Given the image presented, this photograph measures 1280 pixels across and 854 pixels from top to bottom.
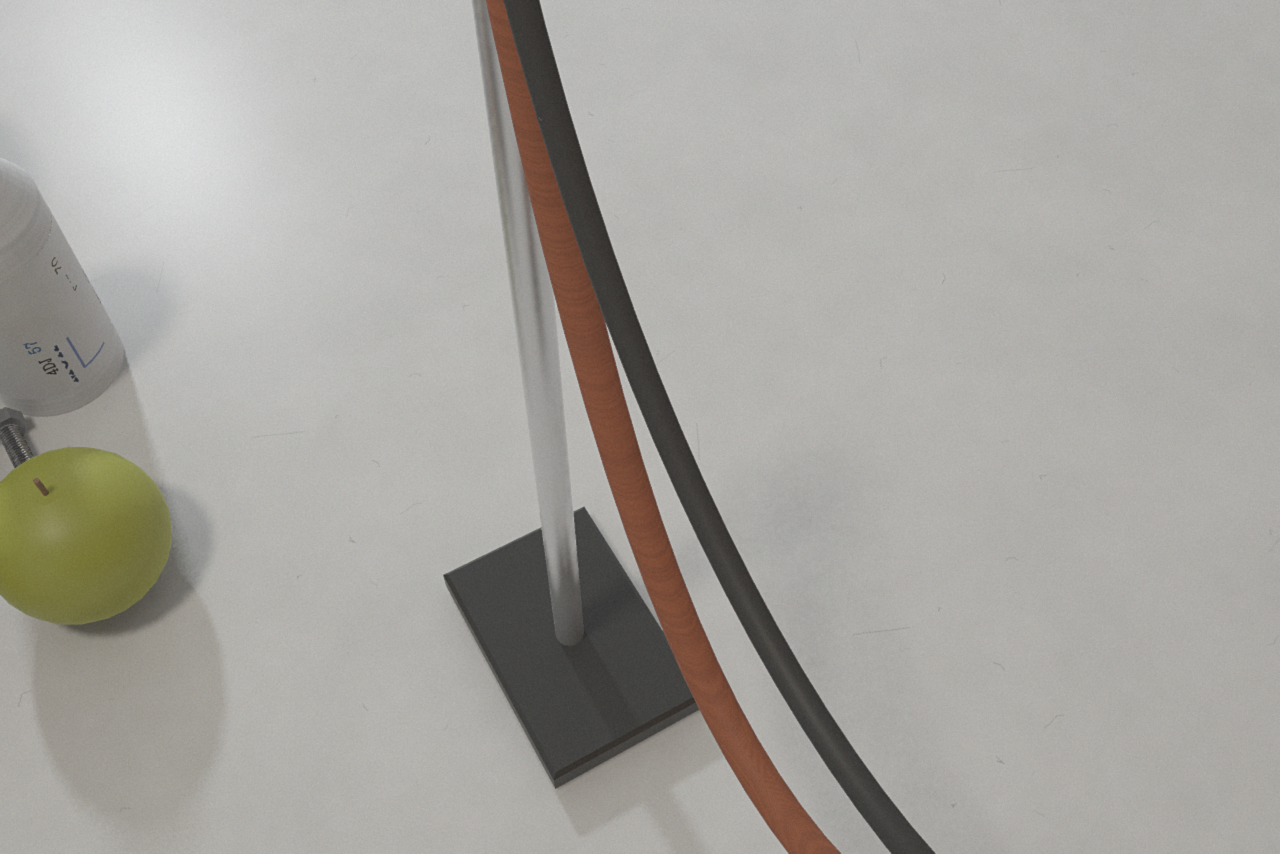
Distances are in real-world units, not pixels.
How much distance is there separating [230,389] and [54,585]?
150 mm

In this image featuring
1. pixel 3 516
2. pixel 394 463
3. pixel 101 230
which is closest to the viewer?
pixel 3 516

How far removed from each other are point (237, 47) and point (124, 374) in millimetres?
248

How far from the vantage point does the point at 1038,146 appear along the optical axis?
73.4 centimetres

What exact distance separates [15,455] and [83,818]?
181mm

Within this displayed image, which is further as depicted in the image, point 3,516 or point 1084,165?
point 1084,165

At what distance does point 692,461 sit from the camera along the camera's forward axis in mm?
302

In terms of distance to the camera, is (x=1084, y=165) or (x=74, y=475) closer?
(x=74, y=475)

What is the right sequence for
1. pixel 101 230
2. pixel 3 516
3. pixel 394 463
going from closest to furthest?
pixel 3 516 → pixel 394 463 → pixel 101 230

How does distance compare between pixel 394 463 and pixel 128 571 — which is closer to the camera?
pixel 128 571

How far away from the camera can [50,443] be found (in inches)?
24.48

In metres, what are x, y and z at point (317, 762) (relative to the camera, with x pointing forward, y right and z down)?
(0.533, -0.134, 0.140)

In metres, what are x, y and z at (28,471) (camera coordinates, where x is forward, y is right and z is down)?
(0.533, -0.255, 0.019)

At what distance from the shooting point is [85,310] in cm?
60.6

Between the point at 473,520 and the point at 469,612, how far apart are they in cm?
5.6

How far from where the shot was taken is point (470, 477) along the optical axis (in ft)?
2.004

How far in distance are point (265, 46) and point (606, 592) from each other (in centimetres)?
43.4

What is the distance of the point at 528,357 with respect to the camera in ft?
1.237

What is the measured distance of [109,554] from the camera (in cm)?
52.5

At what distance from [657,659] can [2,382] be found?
0.339 meters

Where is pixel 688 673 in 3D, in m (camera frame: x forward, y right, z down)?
(0.367, 0.014, 0.071)

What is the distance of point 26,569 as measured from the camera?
0.517m

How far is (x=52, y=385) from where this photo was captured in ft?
2.011
